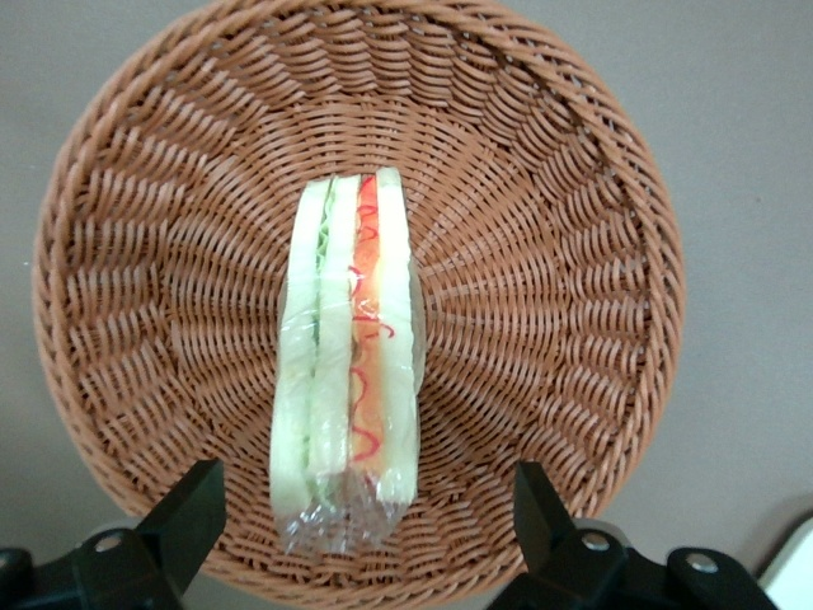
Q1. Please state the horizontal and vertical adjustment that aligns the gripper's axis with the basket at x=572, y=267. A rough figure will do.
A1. The in-plane displacement from the gripper axis to the basket at x=572, y=267 amounts to 10 centimeters right and 6 centimeters up.

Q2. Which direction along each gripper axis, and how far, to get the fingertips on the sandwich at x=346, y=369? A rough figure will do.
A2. It's 1 centimeter left, 3 centimeters up and 1 centimeter forward in the gripper's frame.

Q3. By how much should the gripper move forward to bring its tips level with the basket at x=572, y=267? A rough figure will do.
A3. About 10 centimeters, forward only.

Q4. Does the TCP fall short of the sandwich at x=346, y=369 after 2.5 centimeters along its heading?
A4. no

